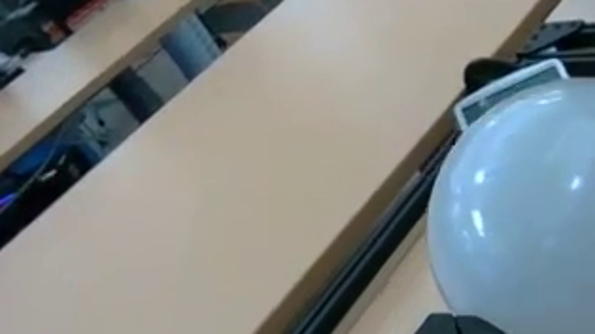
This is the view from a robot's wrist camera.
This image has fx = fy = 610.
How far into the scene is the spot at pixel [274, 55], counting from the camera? 123.3 centimetres
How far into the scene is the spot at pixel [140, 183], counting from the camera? 107.6 centimetres
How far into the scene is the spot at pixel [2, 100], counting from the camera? 211.3 centimetres
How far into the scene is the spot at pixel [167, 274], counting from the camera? 78.7 centimetres
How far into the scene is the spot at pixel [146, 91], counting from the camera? 219.5 centimetres
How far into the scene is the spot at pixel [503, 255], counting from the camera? 10.4 centimetres
